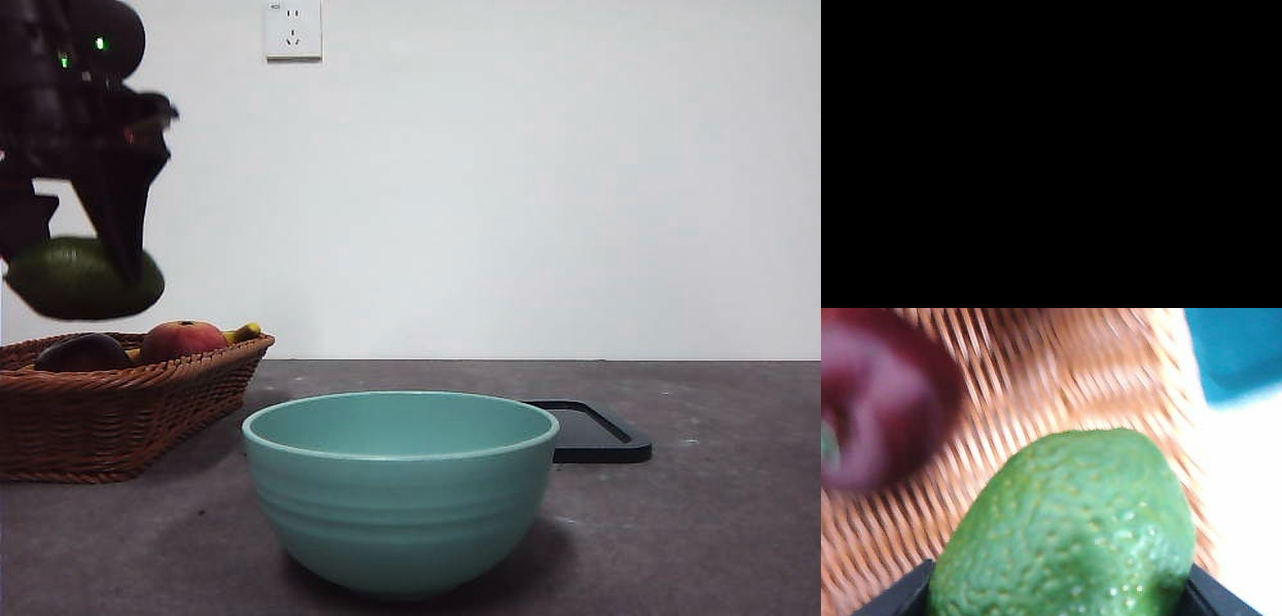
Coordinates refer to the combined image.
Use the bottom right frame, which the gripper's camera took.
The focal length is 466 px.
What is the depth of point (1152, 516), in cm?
8.8
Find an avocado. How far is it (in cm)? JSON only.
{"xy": [1061, 569], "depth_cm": 8.2}
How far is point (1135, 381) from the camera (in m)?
0.172
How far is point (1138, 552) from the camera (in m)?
0.085
